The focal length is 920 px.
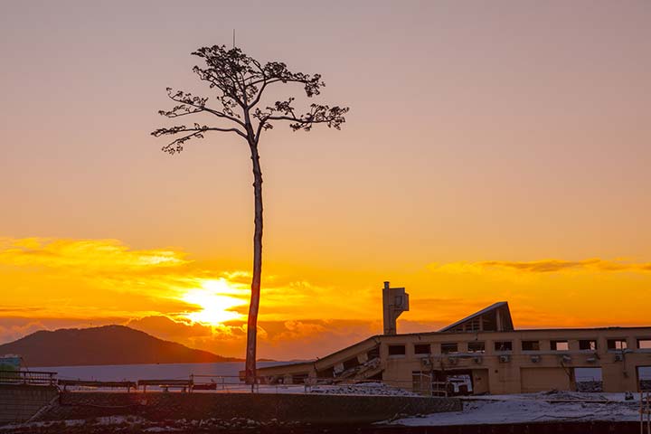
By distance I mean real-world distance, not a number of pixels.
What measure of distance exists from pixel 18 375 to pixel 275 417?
1295 cm

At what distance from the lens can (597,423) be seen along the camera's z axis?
2053 inches

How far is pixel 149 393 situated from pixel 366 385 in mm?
19114

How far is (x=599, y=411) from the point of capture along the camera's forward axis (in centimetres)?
5659

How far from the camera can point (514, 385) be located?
79.8m

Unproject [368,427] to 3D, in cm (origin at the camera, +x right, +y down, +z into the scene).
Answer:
(242, 1184, 5153)

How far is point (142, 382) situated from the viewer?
4534 cm

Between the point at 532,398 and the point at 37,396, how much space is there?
127 ft

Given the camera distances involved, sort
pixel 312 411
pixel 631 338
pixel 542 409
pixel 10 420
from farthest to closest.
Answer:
pixel 631 338
pixel 542 409
pixel 312 411
pixel 10 420

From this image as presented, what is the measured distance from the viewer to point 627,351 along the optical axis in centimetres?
7862

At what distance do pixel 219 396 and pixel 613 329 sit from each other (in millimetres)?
44183

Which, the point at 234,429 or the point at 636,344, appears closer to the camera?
the point at 234,429

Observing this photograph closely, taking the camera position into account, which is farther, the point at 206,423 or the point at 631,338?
the point at 631,338

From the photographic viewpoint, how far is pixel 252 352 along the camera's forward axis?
59594 millimetres

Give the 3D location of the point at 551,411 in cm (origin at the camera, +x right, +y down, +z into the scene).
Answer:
(1431, 1231, 5781)

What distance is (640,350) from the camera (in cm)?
7819

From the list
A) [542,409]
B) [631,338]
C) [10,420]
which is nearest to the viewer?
[10,420]

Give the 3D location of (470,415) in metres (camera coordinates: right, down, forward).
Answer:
(9.09, 12.43, 57.31)

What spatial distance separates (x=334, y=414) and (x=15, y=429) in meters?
17.0

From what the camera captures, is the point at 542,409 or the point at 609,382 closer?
the point at 542,409

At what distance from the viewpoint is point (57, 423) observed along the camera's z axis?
4247 centimetres

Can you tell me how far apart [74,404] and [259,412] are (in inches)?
372

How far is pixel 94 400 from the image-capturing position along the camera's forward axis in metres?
43.3
